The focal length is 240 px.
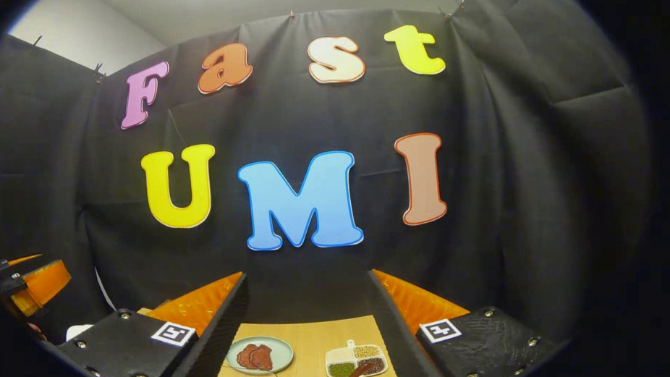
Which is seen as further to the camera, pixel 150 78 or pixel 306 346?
pixel 150 78

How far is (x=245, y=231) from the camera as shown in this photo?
0.629 m

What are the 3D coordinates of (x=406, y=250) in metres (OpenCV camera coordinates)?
(0.219, 0.208, 0.649)

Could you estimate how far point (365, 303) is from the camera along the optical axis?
0.641 m

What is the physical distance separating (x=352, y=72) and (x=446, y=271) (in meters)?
0.807

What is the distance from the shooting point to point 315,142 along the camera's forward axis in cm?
65.1

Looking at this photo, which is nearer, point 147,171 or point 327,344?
point 327,344

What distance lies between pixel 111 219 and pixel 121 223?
0.272 feet

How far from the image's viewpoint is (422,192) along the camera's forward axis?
651 millimetres

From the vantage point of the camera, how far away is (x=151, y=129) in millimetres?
620

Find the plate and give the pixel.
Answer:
[259, 354]

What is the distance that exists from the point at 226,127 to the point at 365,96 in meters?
0.451

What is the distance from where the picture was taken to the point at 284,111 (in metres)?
0.654

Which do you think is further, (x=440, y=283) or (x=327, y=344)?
(x=440, y=283)

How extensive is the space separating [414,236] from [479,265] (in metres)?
0.314

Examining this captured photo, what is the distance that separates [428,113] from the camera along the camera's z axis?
2.205 feet

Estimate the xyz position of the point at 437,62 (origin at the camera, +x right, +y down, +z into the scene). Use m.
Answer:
(0.409, -0.524, 0.691)

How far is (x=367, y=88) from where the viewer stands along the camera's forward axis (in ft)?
2.205
